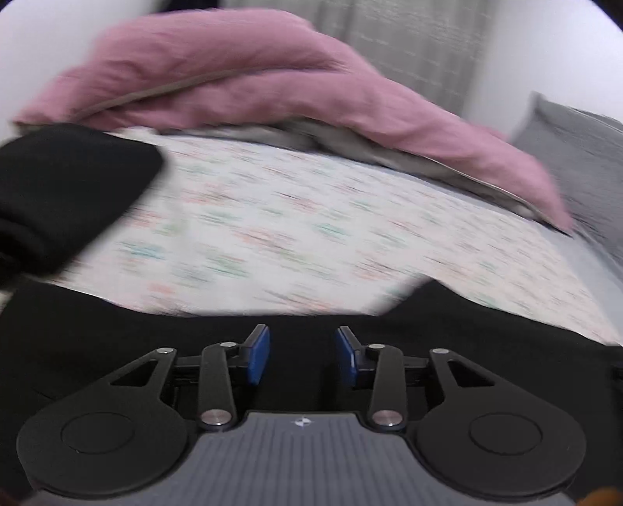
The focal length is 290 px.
So how far away from us is the surface at x=307, y=142 in this picture in millimeters? Just the number.
583
Which is closer to the camera if you compare the flowered bedsheet at x=272, y=233 and the surface at x=172, y=344?
surface at x=172, y=344
Say the depth of the folded black garment at x=66, y=187. (in millimeters) Just the number.
207
Give me the range from the camera to the surface at x=212, y=111. (in millimeters) Just the number.
513
Give an estimate of the distance between the flowered bedsheet at x=272, y=233 and the folded black garment at x=66, y=187. (in millimeters) Just the number.
227
How far does the camera sit from the surface at x=144, y=84 in millimeters? Just the number.
447
If I'm looking through this camera, how far away is the surface at x=425, y=81 in millimeters? Just the number.
1860
Check the photo: how much farther is the surface at x=377, y=188 than the surface at x=138, y=178 in millimeters? Just the number.
199
